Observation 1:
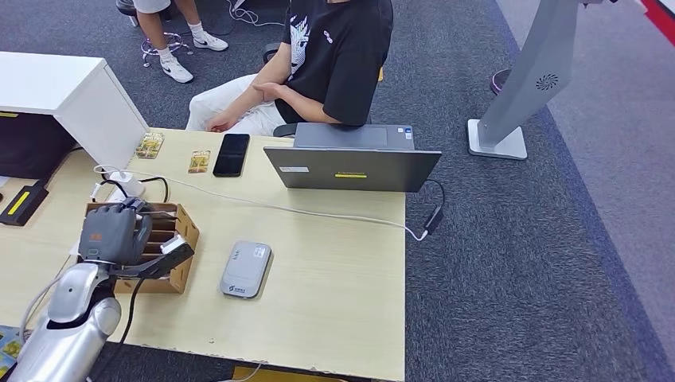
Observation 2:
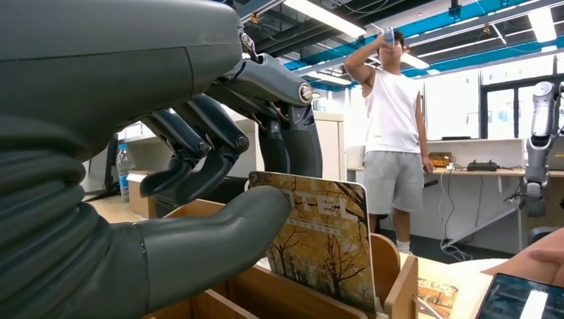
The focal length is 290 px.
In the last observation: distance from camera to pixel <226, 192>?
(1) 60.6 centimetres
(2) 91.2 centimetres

1

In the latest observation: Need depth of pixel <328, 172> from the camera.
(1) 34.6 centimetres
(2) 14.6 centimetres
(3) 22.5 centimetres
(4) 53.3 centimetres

4

